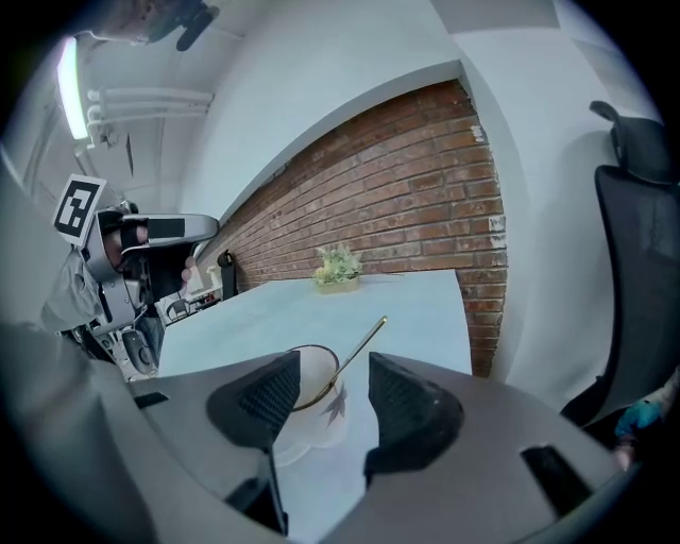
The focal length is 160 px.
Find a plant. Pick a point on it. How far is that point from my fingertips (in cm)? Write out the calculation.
Where the fingertips would meet: pixel (327, 347), depth ≈ 10.7 cm
Plant: pixel (341, 267), depth ≈ 58.2 cm
Forward = object depth - fingertip depth = 58.2 - 10.7 = 47.5 cm
Right of the fingertips ≈ 2.2 cm
Down from the fingertips ≈ -7.1 cm
Straight-line distance = sqrt(forward^2 + right^2 + down^2) = sqrt(47.5^2 + 2.2^2 + (-7.1)^2) = 48.1 cm
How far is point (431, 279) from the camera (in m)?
0.483
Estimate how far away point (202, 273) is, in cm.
308.2
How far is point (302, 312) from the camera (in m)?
0.493
